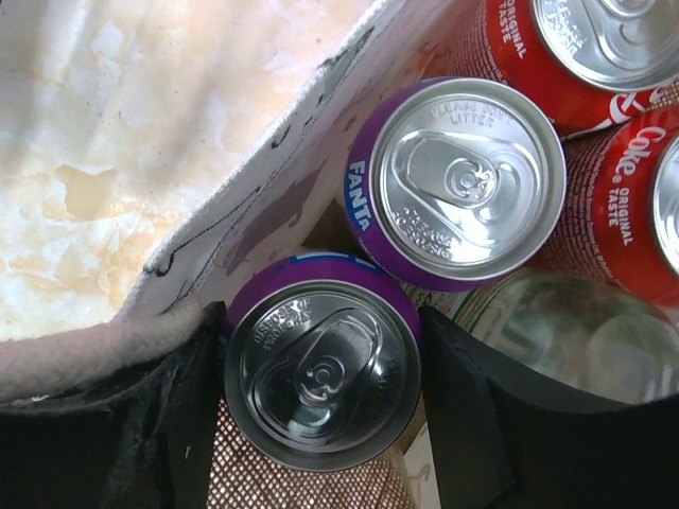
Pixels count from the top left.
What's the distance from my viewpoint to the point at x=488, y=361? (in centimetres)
About 9.4 cm from the camera.

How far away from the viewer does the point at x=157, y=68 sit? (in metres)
The depth is 0.216 m.

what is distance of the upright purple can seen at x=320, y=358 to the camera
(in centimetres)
The depth is 11.3 cm.

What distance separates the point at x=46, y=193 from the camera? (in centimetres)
It's roughly 21.8 cm from the lens.

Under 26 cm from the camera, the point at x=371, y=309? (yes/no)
Yes

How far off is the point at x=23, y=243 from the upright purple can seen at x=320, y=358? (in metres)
About 0.198 m.

